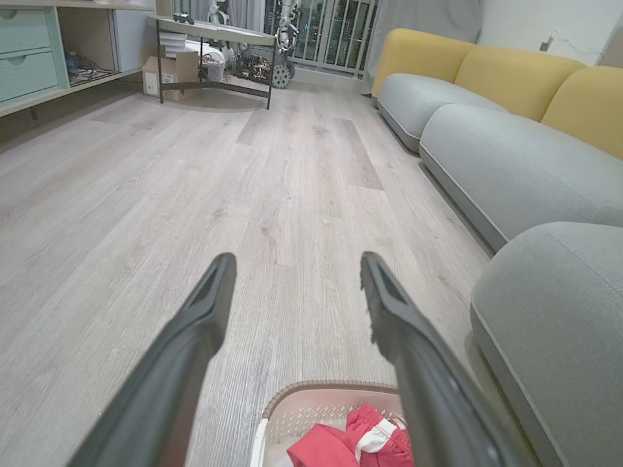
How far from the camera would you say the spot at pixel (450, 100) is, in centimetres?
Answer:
174.7 centimetres
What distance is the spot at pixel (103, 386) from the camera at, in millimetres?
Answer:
549 millimetres
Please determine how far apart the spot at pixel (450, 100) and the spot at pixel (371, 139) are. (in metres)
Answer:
0.521 metres
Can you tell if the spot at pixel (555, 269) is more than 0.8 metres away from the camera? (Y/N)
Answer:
N
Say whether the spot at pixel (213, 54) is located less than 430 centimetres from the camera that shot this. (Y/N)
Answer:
Y
